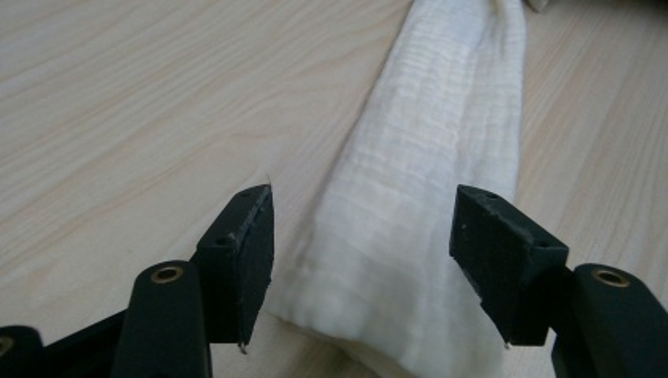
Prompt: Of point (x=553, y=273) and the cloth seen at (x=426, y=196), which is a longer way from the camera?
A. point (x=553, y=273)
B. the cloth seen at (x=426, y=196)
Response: B

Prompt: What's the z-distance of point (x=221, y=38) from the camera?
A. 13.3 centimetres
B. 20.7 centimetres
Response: B

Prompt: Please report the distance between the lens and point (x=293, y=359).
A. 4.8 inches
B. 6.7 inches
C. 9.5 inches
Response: A

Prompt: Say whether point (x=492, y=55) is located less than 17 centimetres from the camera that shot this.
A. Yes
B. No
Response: B

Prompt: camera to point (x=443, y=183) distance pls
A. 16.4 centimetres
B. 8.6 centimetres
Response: A

